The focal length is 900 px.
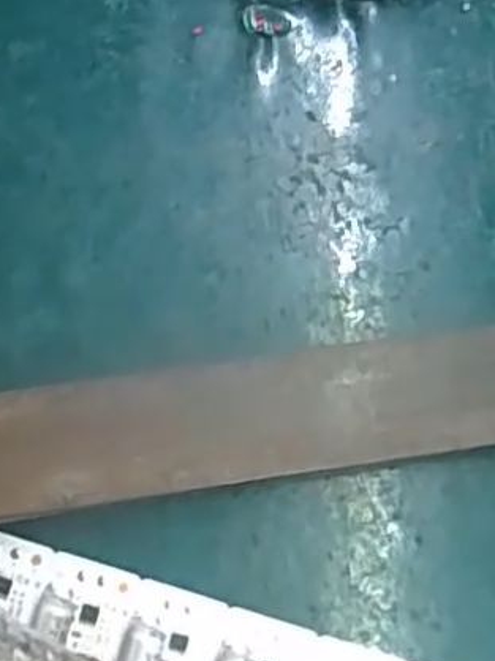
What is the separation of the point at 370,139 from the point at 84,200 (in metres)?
0.10

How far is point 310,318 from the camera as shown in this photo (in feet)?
0.95

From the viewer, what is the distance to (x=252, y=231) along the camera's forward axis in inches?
11.62

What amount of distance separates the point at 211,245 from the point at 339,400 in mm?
64

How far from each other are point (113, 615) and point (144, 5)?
203 mm

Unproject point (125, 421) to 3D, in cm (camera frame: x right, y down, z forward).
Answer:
(-3.5, 2.5, 25.9)

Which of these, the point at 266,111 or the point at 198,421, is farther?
the point at 266,111

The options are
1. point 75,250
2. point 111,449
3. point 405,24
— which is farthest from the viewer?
point 405,24

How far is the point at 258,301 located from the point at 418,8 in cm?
12.9

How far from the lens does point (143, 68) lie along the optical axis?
30.7 cm

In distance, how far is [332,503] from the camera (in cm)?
27.8

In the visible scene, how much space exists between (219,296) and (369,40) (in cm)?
11.1

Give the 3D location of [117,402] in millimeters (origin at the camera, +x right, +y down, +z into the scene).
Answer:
(-37, 20, 260)

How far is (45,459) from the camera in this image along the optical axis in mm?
253

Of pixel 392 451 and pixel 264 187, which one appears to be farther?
pixel 264 187

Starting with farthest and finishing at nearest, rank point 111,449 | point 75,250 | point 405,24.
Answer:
point 405,24, point 75,250, point 111,449

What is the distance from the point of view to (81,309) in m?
0.28

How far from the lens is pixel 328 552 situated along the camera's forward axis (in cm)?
27.4

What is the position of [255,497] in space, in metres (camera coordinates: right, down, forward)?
(0.002, 0.048, 0.277)

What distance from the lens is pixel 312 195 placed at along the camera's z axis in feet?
0.99

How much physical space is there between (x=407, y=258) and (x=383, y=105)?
5.6 centimetres

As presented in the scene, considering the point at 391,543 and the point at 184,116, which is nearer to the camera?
the point at 391,543

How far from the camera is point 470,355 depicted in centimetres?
27.7
